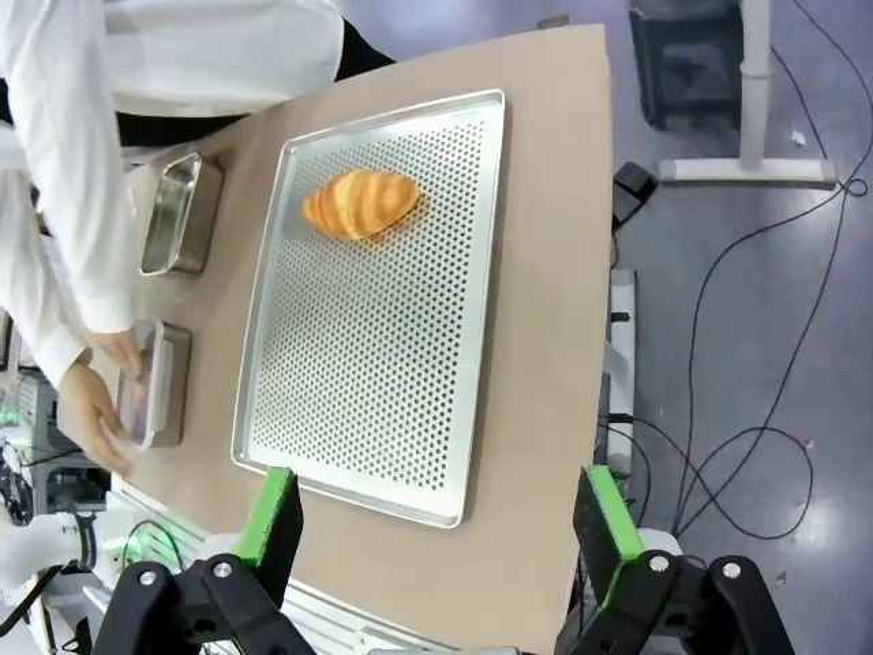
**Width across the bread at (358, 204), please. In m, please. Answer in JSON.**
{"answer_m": 0.071}

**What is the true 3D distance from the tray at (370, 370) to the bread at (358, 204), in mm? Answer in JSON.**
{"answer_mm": 162}

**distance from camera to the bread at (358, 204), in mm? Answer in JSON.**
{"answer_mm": 461}

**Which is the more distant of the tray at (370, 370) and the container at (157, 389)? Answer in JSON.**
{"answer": "container"}

